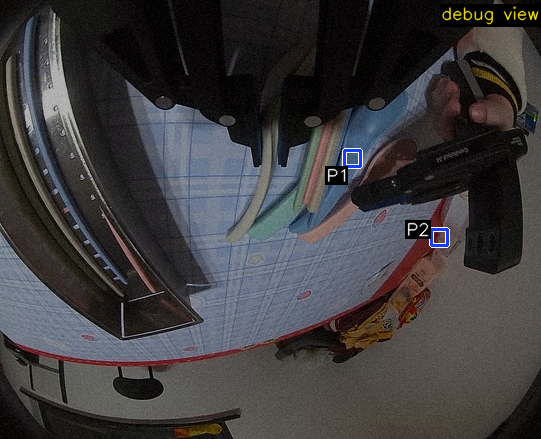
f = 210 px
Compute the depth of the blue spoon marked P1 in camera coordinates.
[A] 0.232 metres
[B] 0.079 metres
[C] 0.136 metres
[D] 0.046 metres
[C]
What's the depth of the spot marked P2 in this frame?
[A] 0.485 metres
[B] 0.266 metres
[A]
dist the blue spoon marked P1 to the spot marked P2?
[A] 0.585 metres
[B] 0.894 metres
[A]
